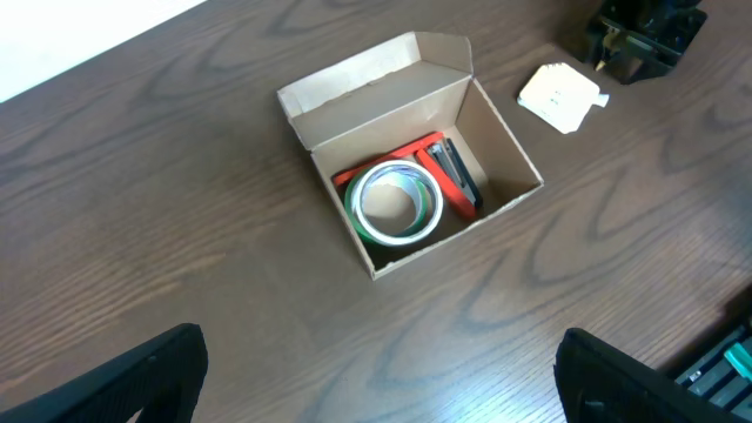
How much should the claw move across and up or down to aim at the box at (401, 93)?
The horizontal and vertical correction to target the box at (401, 93) is 2.6 cm right and 0.4 cm up.
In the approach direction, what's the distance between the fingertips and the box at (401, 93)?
In the pointing direction, the distance still to close between the jaws and the box at (401, 93) is 37.2 cm.
